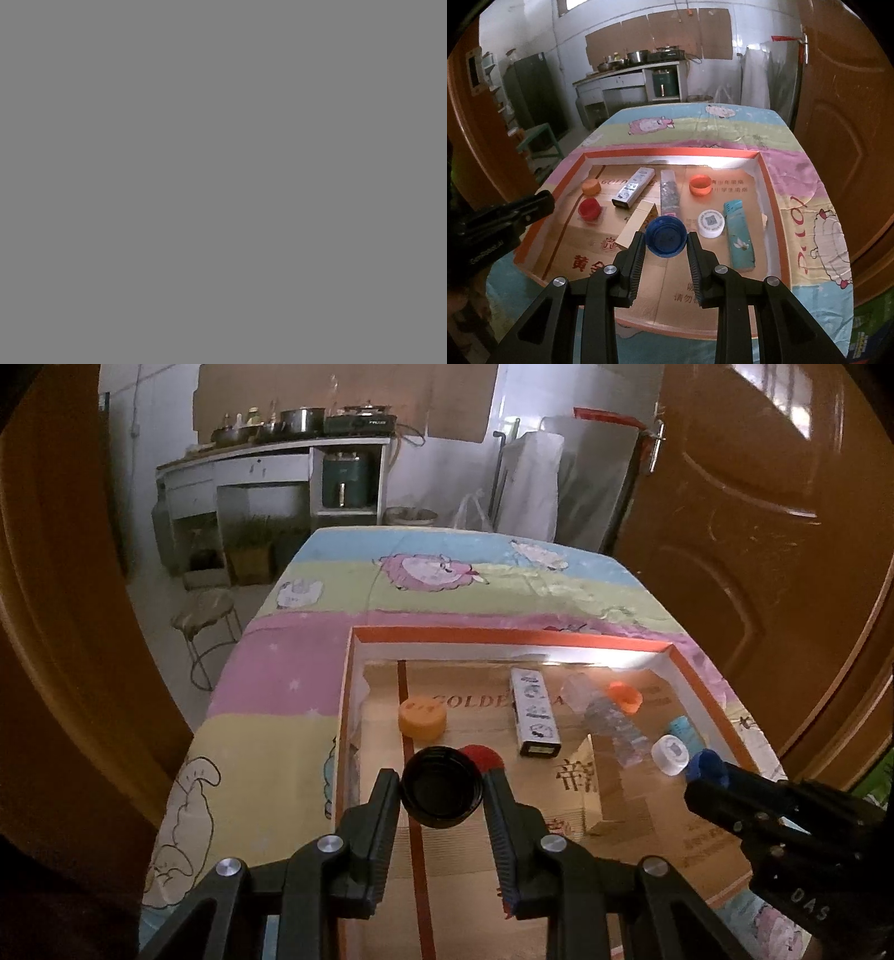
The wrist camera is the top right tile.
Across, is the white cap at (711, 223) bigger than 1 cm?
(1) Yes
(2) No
1

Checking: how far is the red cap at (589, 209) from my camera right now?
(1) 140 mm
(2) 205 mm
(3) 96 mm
2

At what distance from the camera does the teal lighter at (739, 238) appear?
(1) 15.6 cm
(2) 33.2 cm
1

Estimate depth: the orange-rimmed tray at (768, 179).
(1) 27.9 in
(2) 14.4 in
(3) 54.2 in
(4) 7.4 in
4

